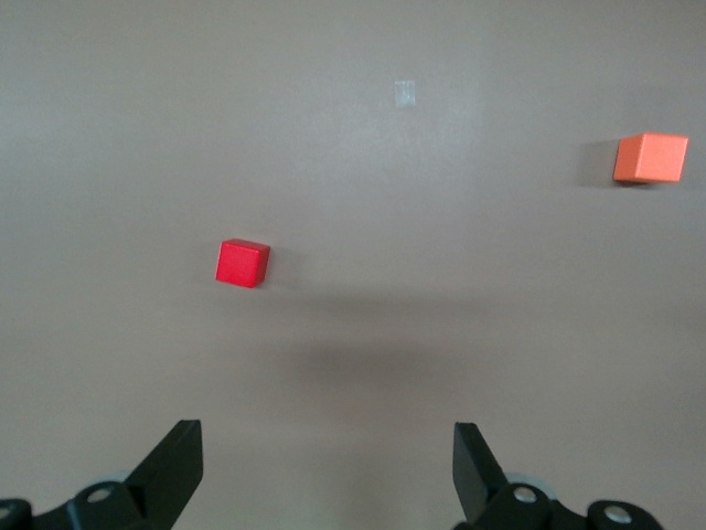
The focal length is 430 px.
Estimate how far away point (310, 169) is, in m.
0.536
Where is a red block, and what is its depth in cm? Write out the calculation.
Position in the image: (243, 263)
Endpoints: (238, 286), (247, 241)
Apparent size = sqrt((247 - 238)^2 + (286 - 241)^2) = 46 px
Physical size ≈ 5.7 cm
Distance from the camera = focal length * physical size / apparent size = 430 * 5.7 / 46 = 53.3 cm
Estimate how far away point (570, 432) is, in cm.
57.0
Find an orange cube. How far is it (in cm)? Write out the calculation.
Position in the image: (650, 159)
Endpoints: (650, 133), (650, 183)
Apparent size = 183 - 133 = 50 px
Physical size ≈ 5.5 cm
Distance from the camera = focal length * physical size / apparent size = 430 * 5.5 / 50 = 47.3 cm
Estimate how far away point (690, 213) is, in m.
0.519
